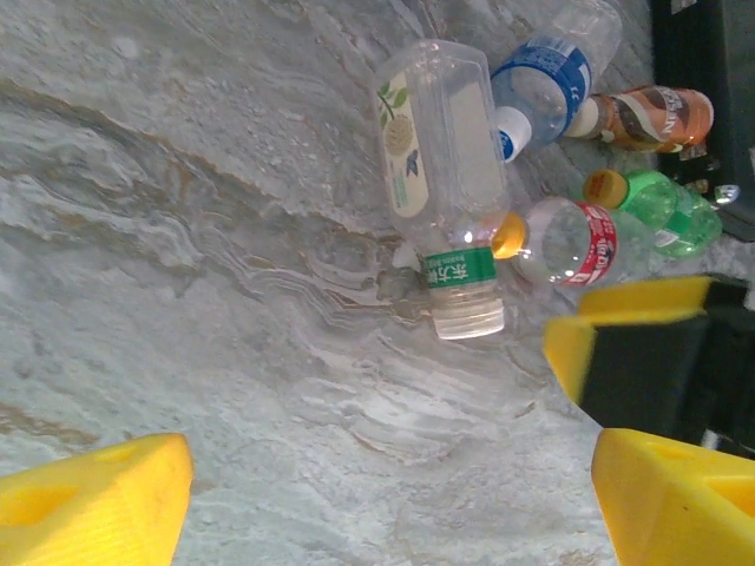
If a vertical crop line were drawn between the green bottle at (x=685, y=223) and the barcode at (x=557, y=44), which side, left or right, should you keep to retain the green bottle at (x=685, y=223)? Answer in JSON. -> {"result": "right"}
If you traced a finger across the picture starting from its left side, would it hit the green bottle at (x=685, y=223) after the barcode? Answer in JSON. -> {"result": "yes"}
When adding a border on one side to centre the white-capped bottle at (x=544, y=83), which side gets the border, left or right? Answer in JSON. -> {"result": "right"}
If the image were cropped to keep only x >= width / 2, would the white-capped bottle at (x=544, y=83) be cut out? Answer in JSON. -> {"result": "no"}
